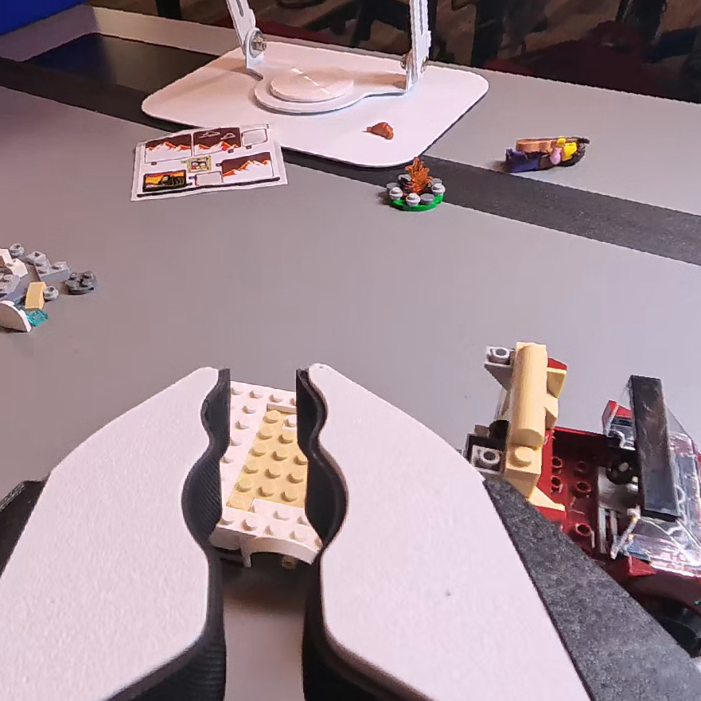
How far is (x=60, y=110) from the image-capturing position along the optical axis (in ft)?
1.639

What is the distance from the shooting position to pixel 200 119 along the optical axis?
474mm

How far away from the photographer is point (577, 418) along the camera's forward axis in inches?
10.44

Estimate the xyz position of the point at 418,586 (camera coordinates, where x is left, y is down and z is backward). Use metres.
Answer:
(-0.008, 0.029, -0.077)

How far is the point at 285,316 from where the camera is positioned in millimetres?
312

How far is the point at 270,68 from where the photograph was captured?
0.534m

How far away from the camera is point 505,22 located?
197.0 cm

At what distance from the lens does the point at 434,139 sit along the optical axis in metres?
0.444

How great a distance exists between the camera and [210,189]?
40.4 centimetres

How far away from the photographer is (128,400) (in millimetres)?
267
